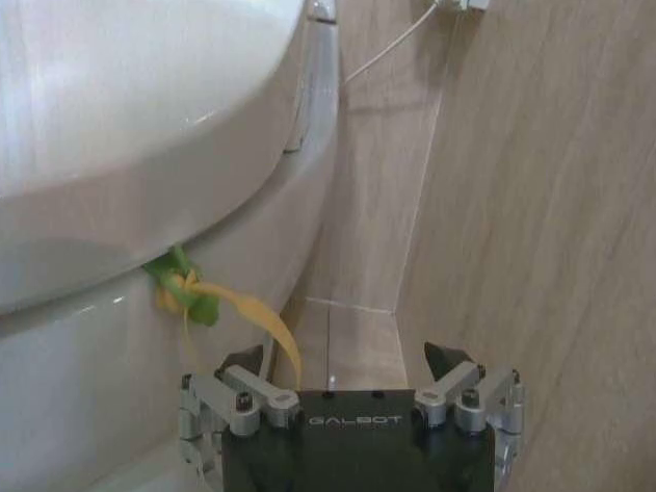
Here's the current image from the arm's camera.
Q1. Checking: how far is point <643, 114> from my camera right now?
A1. About 303 millimeters from the camera.

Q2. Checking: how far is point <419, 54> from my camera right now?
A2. About 727 millimeters from the camera.

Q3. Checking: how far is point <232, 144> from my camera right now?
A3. About 228 millimeters from the camera.

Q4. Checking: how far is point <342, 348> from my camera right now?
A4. About 824 millimeters from the camera.

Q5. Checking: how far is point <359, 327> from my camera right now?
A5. About 877 millimeters from the camera.

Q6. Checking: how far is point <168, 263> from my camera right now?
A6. About 204 millimeters from the camera.

